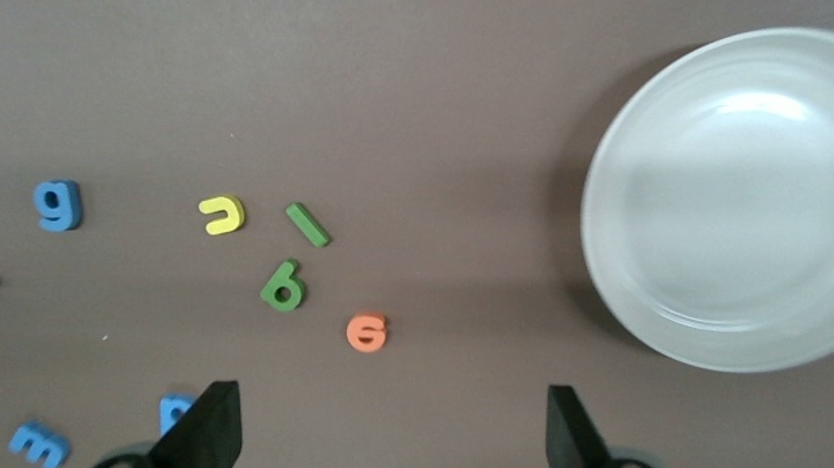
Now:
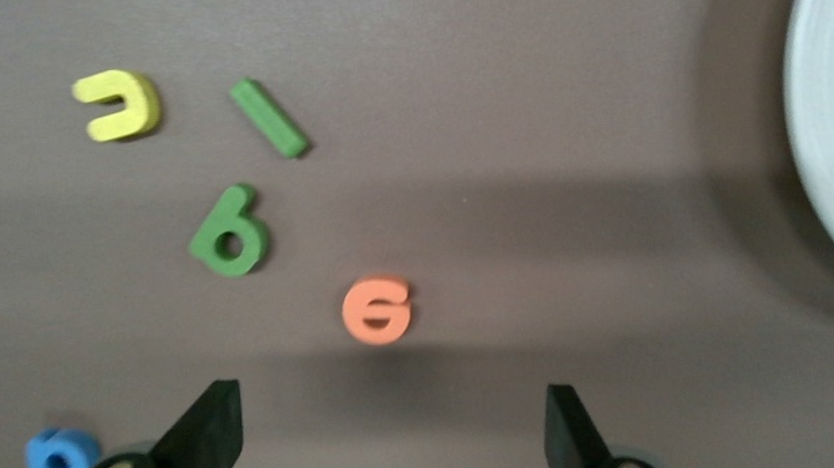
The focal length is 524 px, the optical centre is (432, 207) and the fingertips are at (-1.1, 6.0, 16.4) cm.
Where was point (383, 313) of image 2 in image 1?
[370, 334]
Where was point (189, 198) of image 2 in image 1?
[261, 267]
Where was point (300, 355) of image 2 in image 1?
[321, 357]
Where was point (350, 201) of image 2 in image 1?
[352, 271]
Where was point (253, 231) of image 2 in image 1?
[297, 286]
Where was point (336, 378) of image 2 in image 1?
[342, 371]
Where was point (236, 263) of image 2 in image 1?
[287, 304]
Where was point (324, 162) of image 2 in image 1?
[338, 249]
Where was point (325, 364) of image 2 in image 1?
[336, 363]
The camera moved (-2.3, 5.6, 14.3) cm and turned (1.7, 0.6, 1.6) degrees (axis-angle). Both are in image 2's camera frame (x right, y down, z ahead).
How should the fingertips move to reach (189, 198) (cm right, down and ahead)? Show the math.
In image 1: (261, 267)
Lens distortion: small
With the camera's turn undone = (261, 267) rotated by (-1.7, -0.6, -1.6) degrees = (256, 288)
Disparity in y = 288 - 198 = 90 px
Pixels from centre = 288 - 207 = 81 px
Depth = (focal length · move down - pixels from centre · move ahead) / disparity = (524 · 5.6 - 81 · 14.3) / 90 = (2934.4 - 1158.3) / 90 = 1776.1 / 90 = 19.7 cm
Right of the camera = (x - centre x) · depth / focal length = (189 - 432) · 19.7 / 524 = -9.1 cm
Down from the camera = (y - centre y) · depth / focal length = (198 - 207) · 19.7 / 524 = -0.3 cm
Offset = (right, down, depth) - fingertips = (-9.1, -0.3, 19.7) - (-1.1, 6.0, 16.4) = (-8.0, -6.3, 3.3) cm
Would the fingertips close on that exact spot? no
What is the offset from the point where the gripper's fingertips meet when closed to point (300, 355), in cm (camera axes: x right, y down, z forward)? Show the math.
In image 1: (321, 357)
Lens distortion: small, but the point shifts too little to triangulate reliably
Depth ≈ 20.7 cm
Right of the camera = (x - centre x) · depth / focal length = (300 - 432) · 20.7 / 524 = -5.2 cm
Down from the camera = (y - centre y) · depth / focal length = (355 - 207) · 20.7 / 524 = 5.8 cm
Offset = (right, down, depth) - fingertips = (-5.2, 5.8, 20.7) - (-1.1, 6.0, 16.4) = (-4.1, -0.2, 4.3) cm
Would the fingertips close on that exact spot? no
